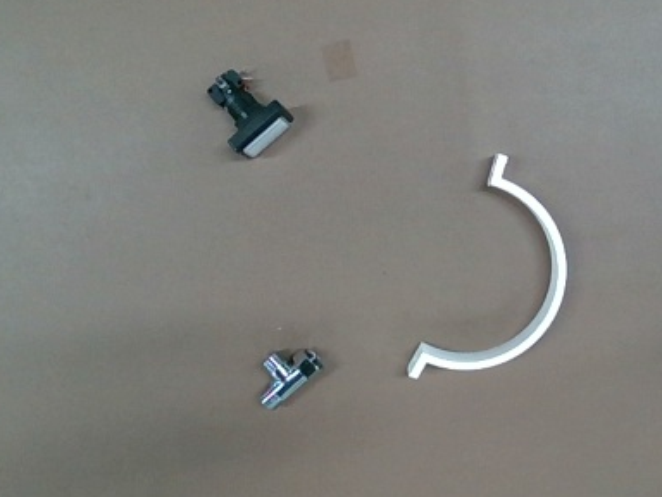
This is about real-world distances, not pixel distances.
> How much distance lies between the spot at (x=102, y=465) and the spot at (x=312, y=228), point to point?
0.279 m.
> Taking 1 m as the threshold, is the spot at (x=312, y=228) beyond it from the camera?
No.
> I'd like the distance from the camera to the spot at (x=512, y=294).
0.544 m.
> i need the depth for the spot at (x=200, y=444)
0.584 m.
